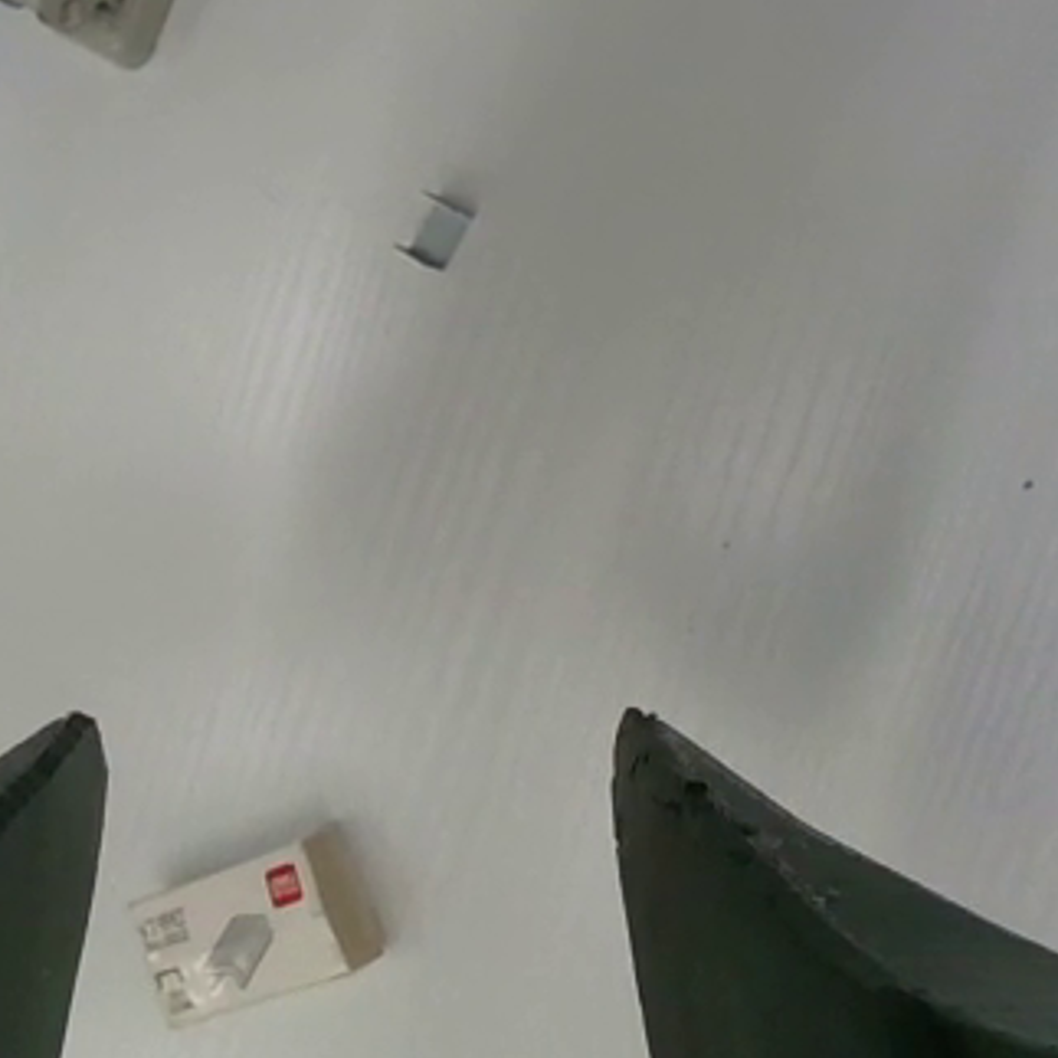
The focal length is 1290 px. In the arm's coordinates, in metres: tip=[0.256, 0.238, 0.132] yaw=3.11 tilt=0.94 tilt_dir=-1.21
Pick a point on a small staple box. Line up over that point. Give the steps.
Small staple box: at (260, 928)
Going straight down, the gripper lands at: (637, 659)
Gap right in the picture: about -0.079 m
Gap up in the picture: about -0.063 m
Picture right, in the arm's axes = (cos(yaw), sin(yaw)) = (cos(3.11), sin(3.11)) = (-1.000, 0.032)
Picture up, in the arm's axes = (-sin(yaw), cos(yaw)) = (-0.032, -1.000)
Move = gap right * picture right + gap up * picture up = -0.079 * (-1.000, 0.032) + (-0.063) * (-0.032, -1.000) = (0.081, 0.060) m
New position = tip + move = (0.256, 0.238) + (0.081, 0.060) = (0.337, 0.298) m
Length of the move = sqrt(0.081^2 + 0.060^2) = 0.101 m
Already lined up (within 0.02 m)? 0.101 >= 0.02, so no
